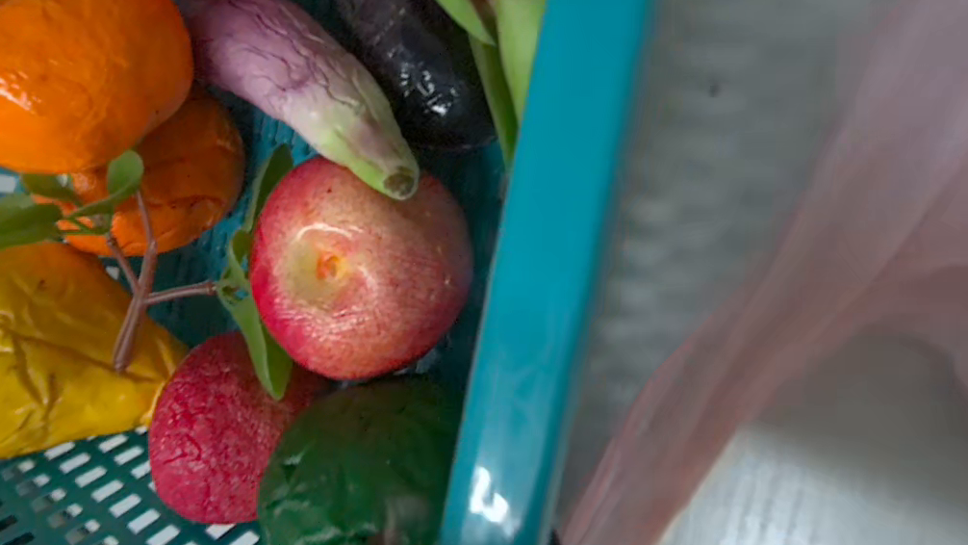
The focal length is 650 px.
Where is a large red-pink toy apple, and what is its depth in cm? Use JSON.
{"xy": [363, 267], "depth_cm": 15.5}
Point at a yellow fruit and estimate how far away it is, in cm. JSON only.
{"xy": [10, 383], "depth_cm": 18.6}
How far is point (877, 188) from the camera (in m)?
0.15
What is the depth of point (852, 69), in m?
0.15
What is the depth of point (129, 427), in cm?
20.8
